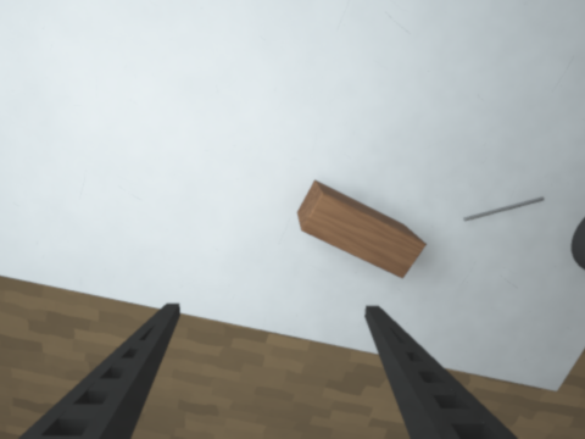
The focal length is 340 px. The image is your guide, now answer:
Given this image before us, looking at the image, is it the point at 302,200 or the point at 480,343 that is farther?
the point at 480,343

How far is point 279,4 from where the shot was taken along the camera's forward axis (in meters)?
0.304

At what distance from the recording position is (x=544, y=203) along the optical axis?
38.0 centimetres

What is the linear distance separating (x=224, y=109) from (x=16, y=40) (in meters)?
0.200

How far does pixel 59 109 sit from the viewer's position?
0.318m

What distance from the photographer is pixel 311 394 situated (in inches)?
56.11

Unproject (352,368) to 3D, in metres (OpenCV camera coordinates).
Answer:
(0.242, 0.609, 1.394)

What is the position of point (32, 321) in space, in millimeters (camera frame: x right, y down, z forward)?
(-1009, 393, 1244)

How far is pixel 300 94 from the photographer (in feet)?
1.078

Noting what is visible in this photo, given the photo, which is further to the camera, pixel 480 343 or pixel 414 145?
pixel 480 343

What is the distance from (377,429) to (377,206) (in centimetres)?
149.9

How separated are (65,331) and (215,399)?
0.663 meters

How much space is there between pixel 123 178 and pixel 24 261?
6.20 inches

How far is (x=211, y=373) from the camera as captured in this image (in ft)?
4.479

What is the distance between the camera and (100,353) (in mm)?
1305

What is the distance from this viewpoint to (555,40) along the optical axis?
32.9 centimetres
